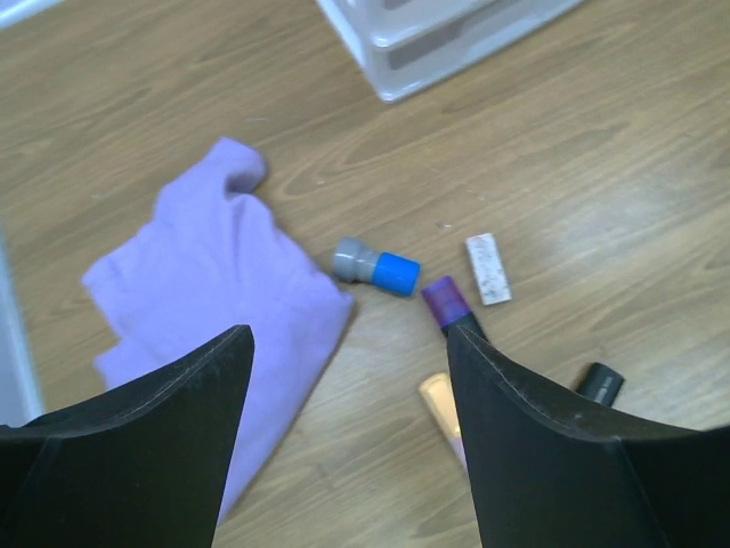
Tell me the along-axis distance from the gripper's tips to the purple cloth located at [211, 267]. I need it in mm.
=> 140 millimetres.
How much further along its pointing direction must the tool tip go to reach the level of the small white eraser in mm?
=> 143 millimetres.
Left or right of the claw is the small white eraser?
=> Right.
